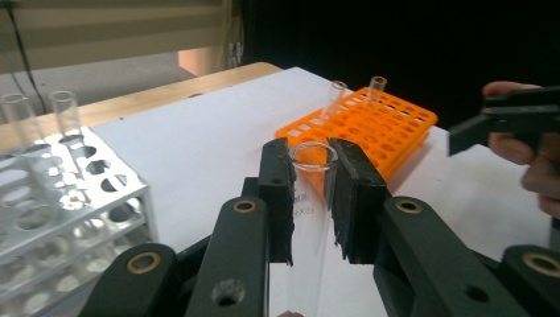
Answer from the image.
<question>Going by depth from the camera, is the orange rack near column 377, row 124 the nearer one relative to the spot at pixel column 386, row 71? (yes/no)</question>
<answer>yes</answer>
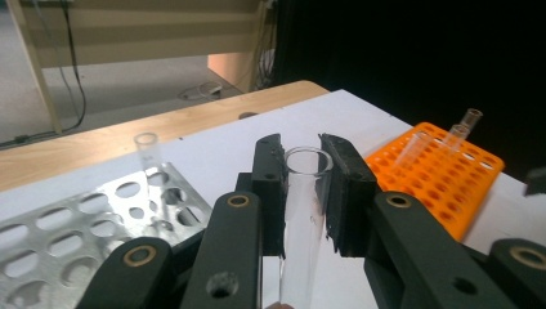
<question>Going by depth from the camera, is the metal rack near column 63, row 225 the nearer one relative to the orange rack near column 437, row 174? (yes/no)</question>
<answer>yes</answer>
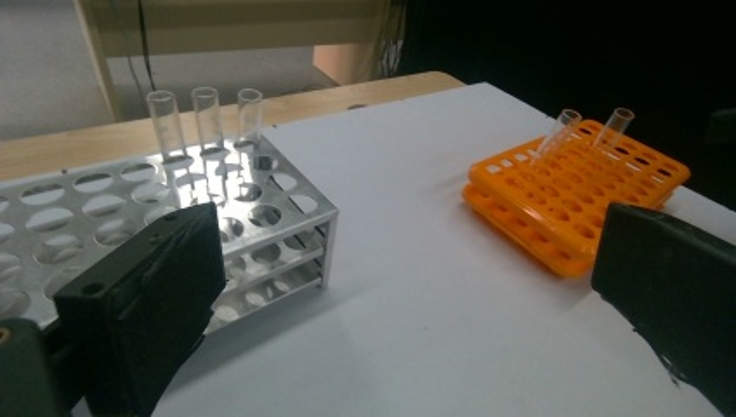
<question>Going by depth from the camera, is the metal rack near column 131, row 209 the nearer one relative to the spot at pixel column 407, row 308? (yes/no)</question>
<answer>yes</answer>
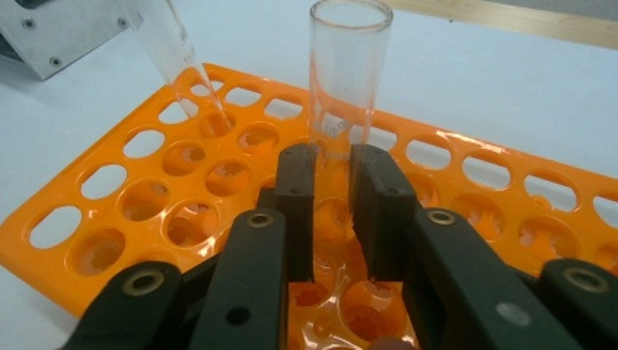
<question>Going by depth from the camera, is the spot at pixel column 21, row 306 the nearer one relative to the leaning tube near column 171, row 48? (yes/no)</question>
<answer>no</answer>
